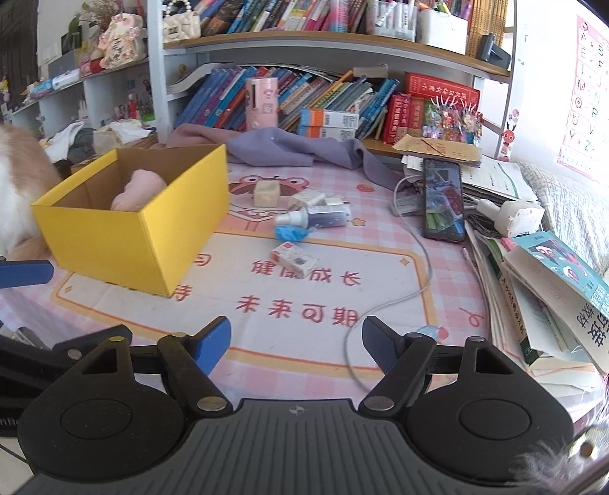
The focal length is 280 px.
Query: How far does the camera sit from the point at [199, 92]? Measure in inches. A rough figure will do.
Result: Its depth is about 28 in.
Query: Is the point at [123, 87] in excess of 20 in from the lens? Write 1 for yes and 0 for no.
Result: 1
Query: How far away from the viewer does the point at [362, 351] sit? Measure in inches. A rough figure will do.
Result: 10 in from the camera.
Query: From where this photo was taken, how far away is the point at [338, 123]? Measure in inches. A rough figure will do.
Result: Estimated at 25 in.
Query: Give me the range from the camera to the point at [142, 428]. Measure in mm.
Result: Somewhere near 43 mm.
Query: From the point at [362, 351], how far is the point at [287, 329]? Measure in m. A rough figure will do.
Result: Straight line: 0.08 m.
